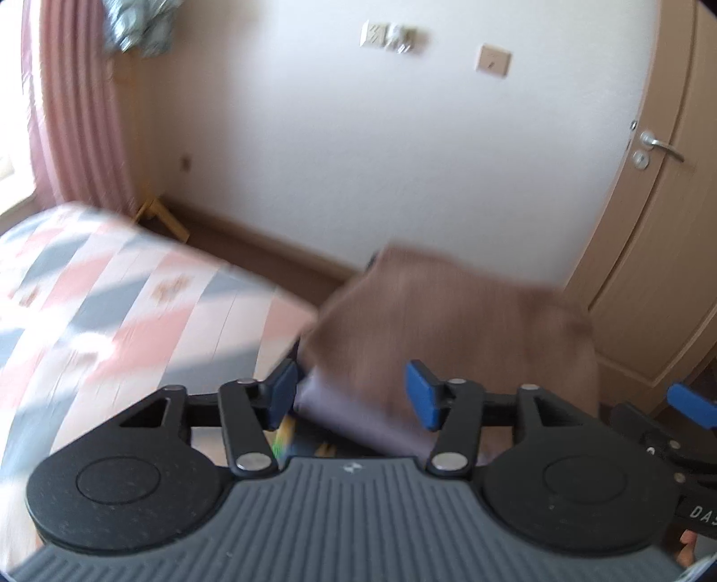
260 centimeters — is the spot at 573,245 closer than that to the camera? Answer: Yes
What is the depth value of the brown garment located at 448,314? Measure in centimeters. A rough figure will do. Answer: Roughly 24 centimeters
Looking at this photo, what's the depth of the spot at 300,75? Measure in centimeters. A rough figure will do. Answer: Roughly 112 centimeters
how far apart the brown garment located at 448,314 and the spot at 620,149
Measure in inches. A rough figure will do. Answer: Roughly 44 inches
